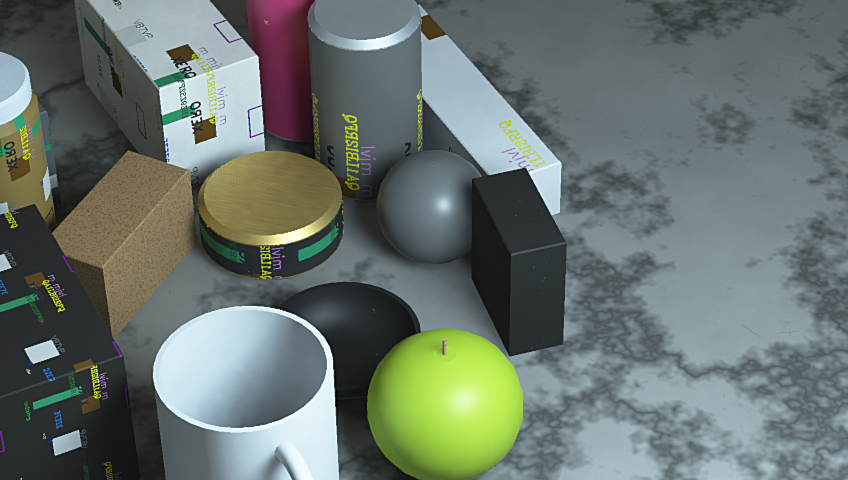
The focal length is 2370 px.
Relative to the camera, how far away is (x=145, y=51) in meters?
1.417

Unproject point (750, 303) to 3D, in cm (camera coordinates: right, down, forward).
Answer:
(18.8, 3.7, 136.4)

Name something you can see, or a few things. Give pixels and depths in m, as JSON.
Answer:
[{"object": "ball", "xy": [428, 206], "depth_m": 1.347}, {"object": "can", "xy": [365, 89], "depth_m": 1.374}]

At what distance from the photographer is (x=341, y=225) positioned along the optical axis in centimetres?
139.8

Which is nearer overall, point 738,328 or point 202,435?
point 202,435

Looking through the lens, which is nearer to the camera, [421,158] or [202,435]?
[202,435]

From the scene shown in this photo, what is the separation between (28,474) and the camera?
122.6cm

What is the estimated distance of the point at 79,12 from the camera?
148.2cm

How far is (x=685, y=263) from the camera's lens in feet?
4.563

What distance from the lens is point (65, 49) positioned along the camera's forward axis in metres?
1.555

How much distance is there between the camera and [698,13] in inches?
62.06

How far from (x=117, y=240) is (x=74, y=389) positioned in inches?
5.65

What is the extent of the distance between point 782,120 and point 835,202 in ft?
0.272

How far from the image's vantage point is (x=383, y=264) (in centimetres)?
139.4

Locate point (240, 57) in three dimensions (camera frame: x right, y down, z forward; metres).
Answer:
(-0.109, -0.109, 1.411)

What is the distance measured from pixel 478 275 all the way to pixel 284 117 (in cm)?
18.2

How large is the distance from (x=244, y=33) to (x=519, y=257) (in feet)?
1.180

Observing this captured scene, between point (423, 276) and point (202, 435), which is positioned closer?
point (202, 435)
